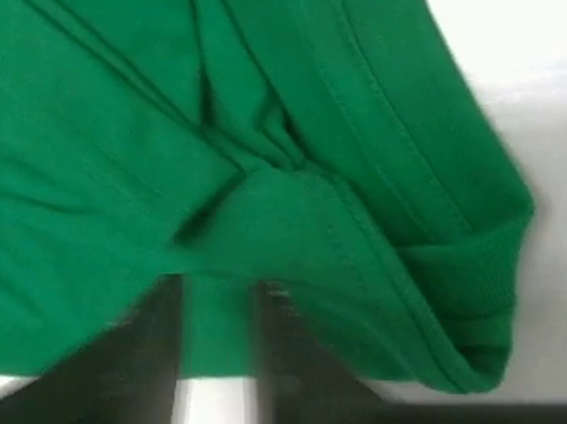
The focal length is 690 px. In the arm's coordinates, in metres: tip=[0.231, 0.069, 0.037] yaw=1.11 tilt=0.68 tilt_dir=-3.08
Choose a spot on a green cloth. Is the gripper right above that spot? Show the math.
Green cloth: at (9, 81)
Where the gripper would land: (255, 263)
Offset right in the image ~ -0.068 m
Offset up in the image ~ 0.042 m
Image right, in the arm's axes = (cos(yaw), sin(yaw)) = (cos(1.11), sin(1.11)) = (0.445, 0.896)
Image up, in the arm's axes = (-sin(yaw), cos(yaw)) = (-0.896, 0.445)
Move = offset right * image right + offset up * image up = -0.068 * (0.445, 0.896) + 0.042 * (-0.896, 0.445) = (-0.068, -0.042) m
Goal = tip + move = (0.231, 0.069) + (-0.068, -0.042) = (0.163, 0.027) m
Distance to move = sqrt((-0.068)**2 + (-0.042)**2) = 0.080 m
Lined up (within 0.02 m)? 0.080 >= 0.02, so no
